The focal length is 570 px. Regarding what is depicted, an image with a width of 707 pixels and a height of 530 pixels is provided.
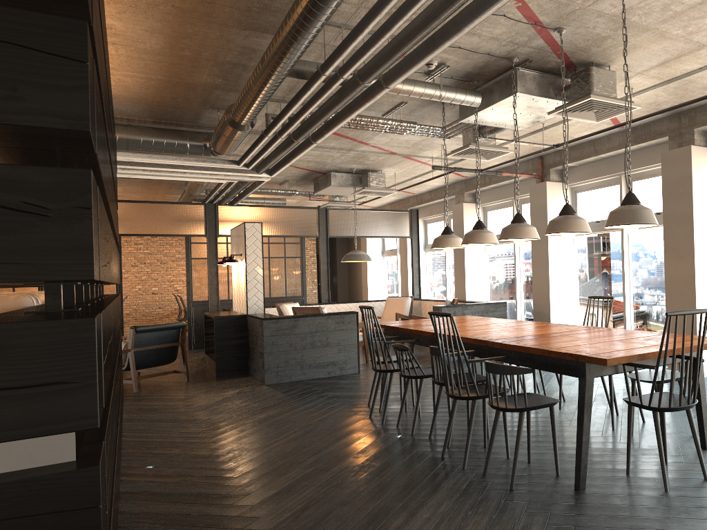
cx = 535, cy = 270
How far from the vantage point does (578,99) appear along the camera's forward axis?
4.98 m

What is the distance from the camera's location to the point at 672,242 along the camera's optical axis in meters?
6.83

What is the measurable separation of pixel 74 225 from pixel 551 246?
7.56m

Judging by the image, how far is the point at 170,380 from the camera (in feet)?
25.0

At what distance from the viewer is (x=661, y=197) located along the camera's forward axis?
7700mm

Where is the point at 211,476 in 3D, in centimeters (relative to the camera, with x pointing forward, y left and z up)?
(379, 214, -136)

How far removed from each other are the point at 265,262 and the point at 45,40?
11.3 metres

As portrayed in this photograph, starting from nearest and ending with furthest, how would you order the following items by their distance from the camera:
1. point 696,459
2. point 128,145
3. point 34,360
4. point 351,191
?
point 34,360 < point 696,459 < point 128,145 < point 351,191

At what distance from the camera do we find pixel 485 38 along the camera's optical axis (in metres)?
4.44

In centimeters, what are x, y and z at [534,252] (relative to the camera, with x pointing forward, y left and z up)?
(916, 3, 30)

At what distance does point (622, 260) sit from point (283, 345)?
4.62m

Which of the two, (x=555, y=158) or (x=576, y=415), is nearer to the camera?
(x=576, y=415)

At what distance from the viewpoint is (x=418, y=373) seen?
15.8 ft

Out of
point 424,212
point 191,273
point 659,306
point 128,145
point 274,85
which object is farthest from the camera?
point 424,212

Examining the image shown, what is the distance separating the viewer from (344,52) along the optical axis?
3666mm

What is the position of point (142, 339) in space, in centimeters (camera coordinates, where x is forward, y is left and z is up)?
(705, 482, -84)

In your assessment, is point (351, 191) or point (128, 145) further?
point (351, 191)

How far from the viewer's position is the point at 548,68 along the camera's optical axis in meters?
5.15

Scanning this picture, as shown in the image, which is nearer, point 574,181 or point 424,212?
point 574,181

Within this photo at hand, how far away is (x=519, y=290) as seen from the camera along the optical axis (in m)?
10.4

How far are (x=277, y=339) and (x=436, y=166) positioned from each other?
304 centimetres

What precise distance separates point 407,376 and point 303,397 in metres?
2.18

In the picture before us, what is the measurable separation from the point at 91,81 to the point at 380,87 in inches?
114
